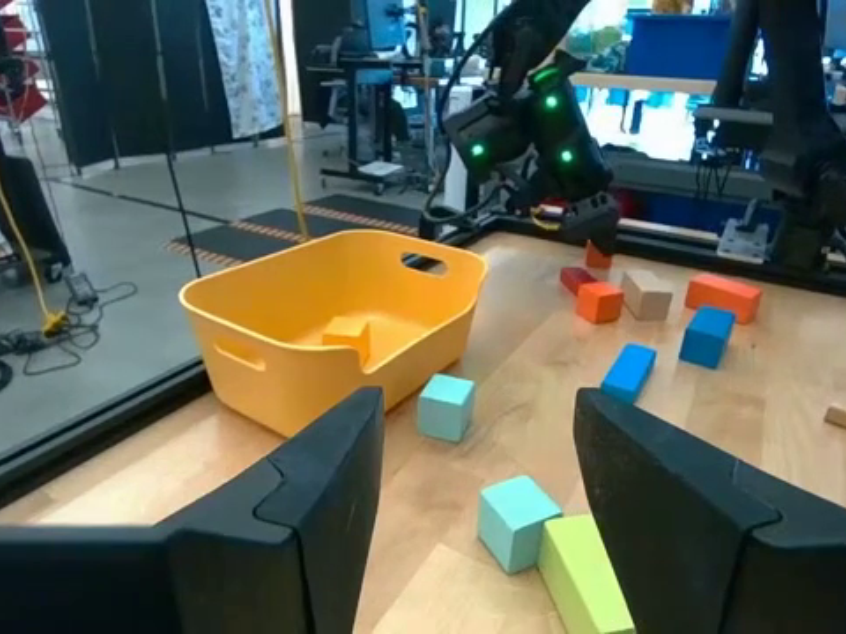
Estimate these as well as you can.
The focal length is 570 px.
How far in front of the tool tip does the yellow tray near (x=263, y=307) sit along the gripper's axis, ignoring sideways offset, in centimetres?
31.6 centimetres
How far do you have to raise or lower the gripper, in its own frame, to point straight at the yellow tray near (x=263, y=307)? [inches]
3.2 inches down
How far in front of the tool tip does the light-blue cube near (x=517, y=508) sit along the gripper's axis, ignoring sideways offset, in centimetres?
13.3 centimetres
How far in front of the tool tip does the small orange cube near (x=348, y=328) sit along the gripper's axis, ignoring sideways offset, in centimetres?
36.1 centimetres
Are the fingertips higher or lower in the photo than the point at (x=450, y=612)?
Higher
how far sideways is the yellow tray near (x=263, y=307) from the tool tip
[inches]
5.3 inches to the left
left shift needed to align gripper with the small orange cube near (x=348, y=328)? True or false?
True
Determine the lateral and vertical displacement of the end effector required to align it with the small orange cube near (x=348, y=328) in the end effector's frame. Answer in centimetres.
7.8 centimetres to the left; 11.5 centimetres down
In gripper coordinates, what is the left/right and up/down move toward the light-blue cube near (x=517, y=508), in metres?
0.033 metres to the right; 0.123 metres down
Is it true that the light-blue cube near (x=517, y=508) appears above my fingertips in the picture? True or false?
False
